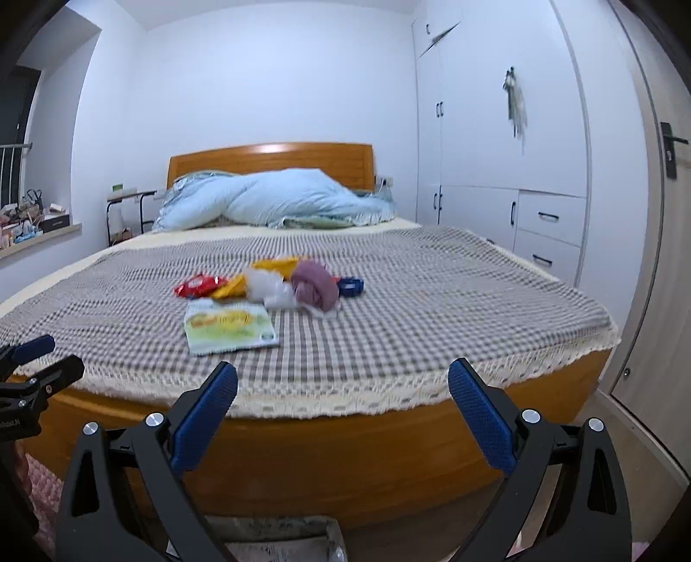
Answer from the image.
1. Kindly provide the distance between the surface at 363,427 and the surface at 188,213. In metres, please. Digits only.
1.650
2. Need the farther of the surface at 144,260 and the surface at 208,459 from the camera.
surface at 144,260
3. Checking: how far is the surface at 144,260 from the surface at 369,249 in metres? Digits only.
0.729
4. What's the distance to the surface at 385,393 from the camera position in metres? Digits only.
0.236
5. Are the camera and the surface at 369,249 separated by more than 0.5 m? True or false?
true
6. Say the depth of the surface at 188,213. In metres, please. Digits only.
1.414
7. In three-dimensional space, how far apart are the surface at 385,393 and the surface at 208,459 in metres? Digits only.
0.204
